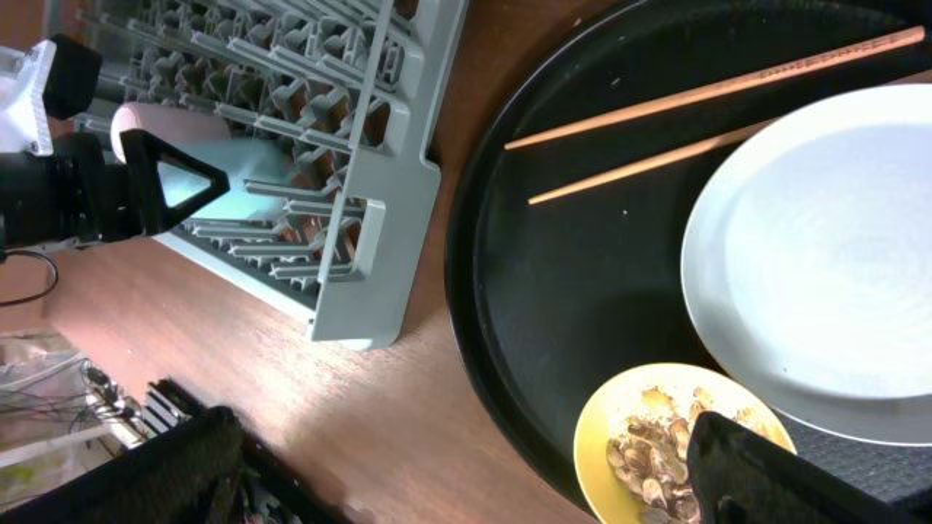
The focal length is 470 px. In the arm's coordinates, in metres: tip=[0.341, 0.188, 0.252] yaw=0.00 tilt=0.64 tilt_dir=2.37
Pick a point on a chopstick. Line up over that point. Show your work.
Chopstick: at (907, 37)
Spot straight below the gripper: (641, 312)
Error right in the picture ≈ 0.136 m
Error up in the picture ≈ 0.157 m
Picture right, in the arm's axes = (cos(yaw), sin(yaw)) = (cos(0.00), sin(0.00)) = (1.000, 0.000)
Picture up, in the arm's axes = (-sin(yaw), cos(yaw)) = (0.000, 1.000)
Move = error right · picture right + error up · picture up = 0.136 · (1.000, 0.000) + 0.157 · (0.000, 1.000) = (0.136, 0.157) m
Target = tip + move = (0.341, 0.188) + (0.136, 0.157) = (0.477, 0.345) m
Distance to move = √(0.136² + 0.157²) = 0.208 m
Lined up before the move (within 0.02 m)? 0.208 ≥ 0.02, so no
